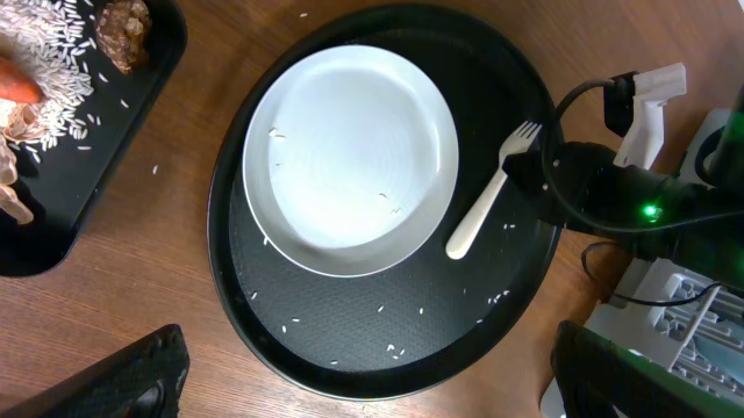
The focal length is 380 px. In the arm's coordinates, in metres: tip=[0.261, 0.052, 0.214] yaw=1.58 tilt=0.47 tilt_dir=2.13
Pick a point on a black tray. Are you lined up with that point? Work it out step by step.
Black tray: pixel (61, 185)
Spot straight below the gripper: (260, 195)
Gap right in the image: about -0.127 m
Gap up in the image: about 0.015 m
Image right, in the arm's axes = (cos(yaw), sin(yaw)) = (cos(1.58), sin(1.58)) = (-0.009, 1.000)
Image up, in the arm's axes = (-sin(yaw), cos(yaw)) = (-1.000, -0.009)
Move = gap right * image right + gap up * image up = -0.127 * (-0.009, 1.000) + 0.015 * (-1.000, -0.009) = (-0.014, -0.127) m
Goal = tip + move = (0.261, 0.052) + (-0.014, -0.127) = (0.247, -0.075) m
Length of the move = sqrt((-0.014)^2 + (-0.127)^2) = 0.128 m
Lined up (within 0.02 m)? 0.128 >= 0.02, so no
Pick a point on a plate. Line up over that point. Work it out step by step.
Plate: pixel (350, 151)
Spot straight below the gripper: (260, 195)
Gap right in the image: about 0.075 m
Gap up in the image: about 0.032 m
Image right, in the arm's axes = (cos(yaw), sin(yaw)) = (cos(1.58), sin(1.58)) = (-0.009, 1.000)
Image up, in the arm's axes = (-sin(yaw), cos(yaw)) = (-1.000, -0.009)
Move = gap right * image right + gap up * image up = 0.075 * (-0.009, 1.000) + 0.032 * (-1.000, -0.009) = (-0.033, 0.075) m
Goal = tip + move = (0.261, 0.052) + (-0.033, 0.075) = (0.228, 0.127) m
Length of the move = sqrt((-0.033)^2 + 0.075^2) = 0.082 m
Lined up already (within 0.02 m)? 0.082 >= 0.02, so no
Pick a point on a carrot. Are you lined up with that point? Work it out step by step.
Carrot: pixel (19, 87)
Spot straight below the gripper: (260, 195)
Gap right in the image: about -0.134 m
Gap up in the image: about 0.075 m
Image right, in the arm's axes = (cos(yaw), sin(yaw)) = (cos(1.58), sin(1.58)) = (-0.009, 1.000)
Image up, in the arm's axes = (-sin(yaw), cos(yaw)) = (-1.000, -0.009)
Move = gap right * image right + gap up * image up = -0.134 * (-0.009, 1.000) + 0.075 * (-1.000, -0.009) = (-0.074, -0.135) m
Goal = tip + move = (0.261, 0.052) + (-0.074, -0.135) = (0.187, -0.083) m
Length of the move = sqrt((-0.074)^2 + (-0.135)^2) = 0.154 m
Lined up (within 0.02 m)? 0.154 >= 0.02, so no
